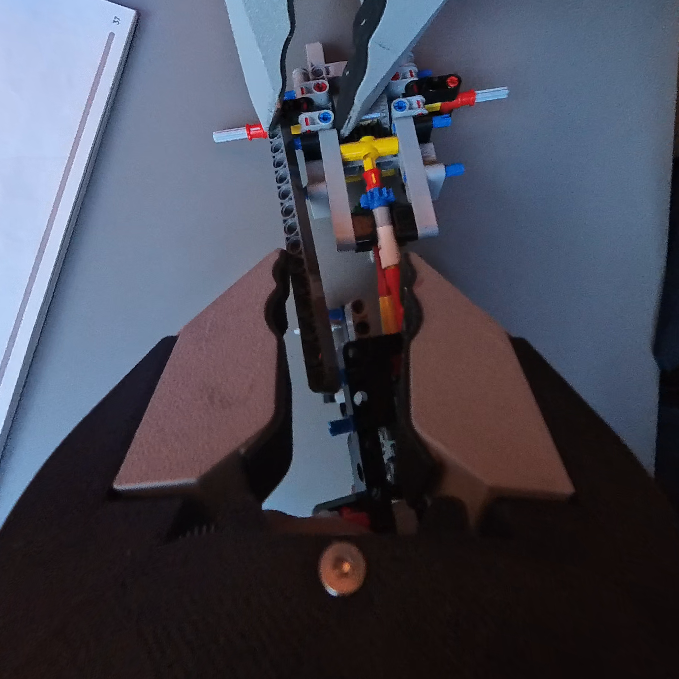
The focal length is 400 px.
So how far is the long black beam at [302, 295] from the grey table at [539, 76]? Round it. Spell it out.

Twenty centimetres

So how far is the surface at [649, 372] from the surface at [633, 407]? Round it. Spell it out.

Two centimetres

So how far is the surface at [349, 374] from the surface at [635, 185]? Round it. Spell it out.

Twenty-two centimetres

